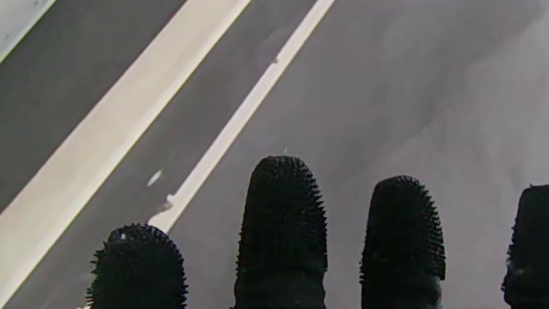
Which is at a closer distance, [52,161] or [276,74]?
[52,161]

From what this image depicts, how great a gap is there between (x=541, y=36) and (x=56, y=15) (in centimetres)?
50.6

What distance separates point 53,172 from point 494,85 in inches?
17.28

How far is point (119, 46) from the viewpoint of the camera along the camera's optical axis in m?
0.471

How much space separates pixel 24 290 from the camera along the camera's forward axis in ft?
1.357

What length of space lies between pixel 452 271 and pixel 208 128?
0.277 meters

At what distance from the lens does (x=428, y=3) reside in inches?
22.41

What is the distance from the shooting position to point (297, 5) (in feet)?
1.724

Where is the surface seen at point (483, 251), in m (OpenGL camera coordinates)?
(0.223, -0.103, -0.529)

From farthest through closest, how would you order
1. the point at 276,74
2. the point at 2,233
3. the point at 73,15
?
the point at 276,74 → the point at 73,15 → the point at 2,233

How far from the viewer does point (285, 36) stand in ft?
1.690

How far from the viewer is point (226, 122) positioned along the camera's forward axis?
485mm

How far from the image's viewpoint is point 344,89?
52.4 centimetres

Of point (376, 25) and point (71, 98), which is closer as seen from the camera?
point (71, 98)

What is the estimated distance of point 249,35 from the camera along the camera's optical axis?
1.658ft

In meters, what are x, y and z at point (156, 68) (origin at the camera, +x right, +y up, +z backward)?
(-0.091, 0.069, -0.476)

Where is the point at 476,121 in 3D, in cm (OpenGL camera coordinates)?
(22.1, 3.8, -55.7)

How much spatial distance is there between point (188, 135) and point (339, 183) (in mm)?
140

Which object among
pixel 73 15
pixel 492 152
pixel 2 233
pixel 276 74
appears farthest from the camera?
pixel 492 152

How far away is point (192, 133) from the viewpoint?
0.474 m

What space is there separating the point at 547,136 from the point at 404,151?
0.196 m

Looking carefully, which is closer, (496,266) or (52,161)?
(52,161)

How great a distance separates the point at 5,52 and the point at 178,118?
4.87 inches
